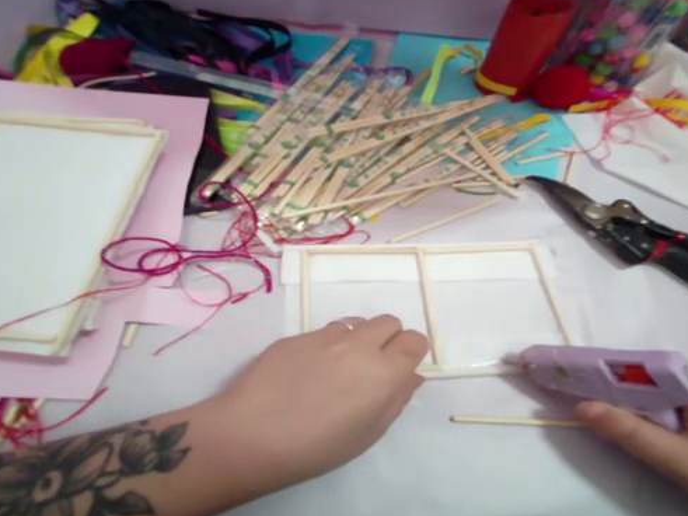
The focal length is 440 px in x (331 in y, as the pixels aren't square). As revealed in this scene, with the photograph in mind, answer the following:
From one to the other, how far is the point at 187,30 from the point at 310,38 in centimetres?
12.0

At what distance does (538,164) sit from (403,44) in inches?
9.31

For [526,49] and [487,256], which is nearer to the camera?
[487,256]

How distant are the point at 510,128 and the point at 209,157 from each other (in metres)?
0.264

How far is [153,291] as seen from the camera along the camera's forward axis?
0.301m

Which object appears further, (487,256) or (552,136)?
(552,136)

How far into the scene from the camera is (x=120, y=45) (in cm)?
37.4

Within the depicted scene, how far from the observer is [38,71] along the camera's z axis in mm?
381

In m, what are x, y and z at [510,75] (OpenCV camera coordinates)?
(0.153, -0.223, 0.381)

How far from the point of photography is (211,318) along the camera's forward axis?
295 millimetres

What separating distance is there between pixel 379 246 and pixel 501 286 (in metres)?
0.095

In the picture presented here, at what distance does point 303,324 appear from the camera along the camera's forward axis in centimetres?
29.2

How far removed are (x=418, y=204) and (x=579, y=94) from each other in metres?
0.217

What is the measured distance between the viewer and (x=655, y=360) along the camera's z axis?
20.6 centimetres

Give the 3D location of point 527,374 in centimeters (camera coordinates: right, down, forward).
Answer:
(11.1, 9.2, 25.9)

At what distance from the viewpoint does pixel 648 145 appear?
0.372 m

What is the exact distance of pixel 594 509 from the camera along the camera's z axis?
0.241 meters

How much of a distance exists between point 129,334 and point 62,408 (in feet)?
0.195

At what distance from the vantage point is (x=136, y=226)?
31.5 centimetres

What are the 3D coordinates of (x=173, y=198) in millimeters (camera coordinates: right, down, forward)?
(-119, -57, 323)
